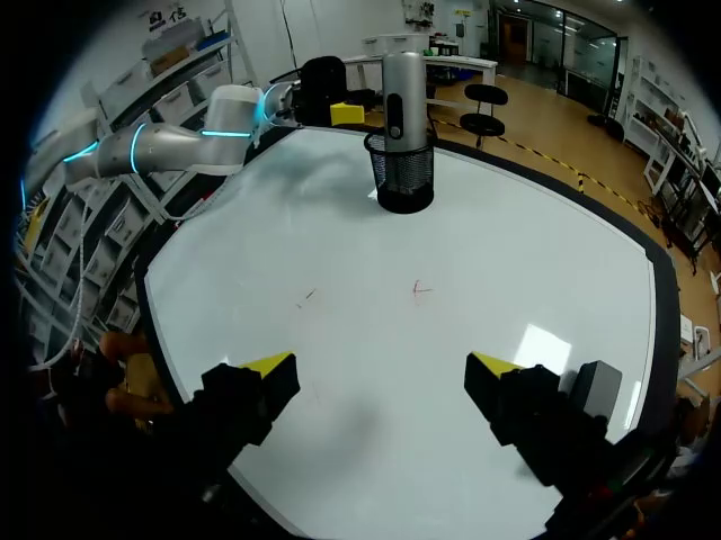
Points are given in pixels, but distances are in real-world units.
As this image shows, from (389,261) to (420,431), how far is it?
0.185 meters

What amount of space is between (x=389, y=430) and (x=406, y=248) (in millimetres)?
201

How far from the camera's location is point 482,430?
16.2 cm

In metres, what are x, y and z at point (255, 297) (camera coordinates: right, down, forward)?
(-0.157, 0.035, 0.276)

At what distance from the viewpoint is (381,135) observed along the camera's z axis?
274mm

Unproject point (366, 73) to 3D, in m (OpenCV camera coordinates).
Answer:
(-0.130, -2.537, 2.271)

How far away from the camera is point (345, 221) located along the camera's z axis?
0.322 meters

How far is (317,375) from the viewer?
215 mm

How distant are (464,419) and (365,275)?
0.608ft

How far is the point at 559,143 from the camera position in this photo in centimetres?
170.5

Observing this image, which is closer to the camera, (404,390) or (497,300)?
(404,390)

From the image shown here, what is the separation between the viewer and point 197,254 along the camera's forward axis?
34.6cm

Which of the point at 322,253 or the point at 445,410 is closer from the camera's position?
the point at 445,410

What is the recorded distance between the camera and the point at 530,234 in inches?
10.37

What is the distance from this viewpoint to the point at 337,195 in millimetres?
356

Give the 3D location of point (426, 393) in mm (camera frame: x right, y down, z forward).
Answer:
(45, 111, 192)

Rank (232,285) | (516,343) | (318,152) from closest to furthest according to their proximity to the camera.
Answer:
1. (516,343)
2. (232,285)
3. (318,152)

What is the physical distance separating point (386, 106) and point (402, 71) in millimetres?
46

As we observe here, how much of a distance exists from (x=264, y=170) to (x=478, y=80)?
4.604m

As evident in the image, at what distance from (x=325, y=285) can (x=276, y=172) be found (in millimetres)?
316

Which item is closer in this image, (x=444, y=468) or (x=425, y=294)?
(x=444, y=468)

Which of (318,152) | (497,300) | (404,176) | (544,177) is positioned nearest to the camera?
(497,300)

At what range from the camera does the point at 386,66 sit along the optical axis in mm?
178
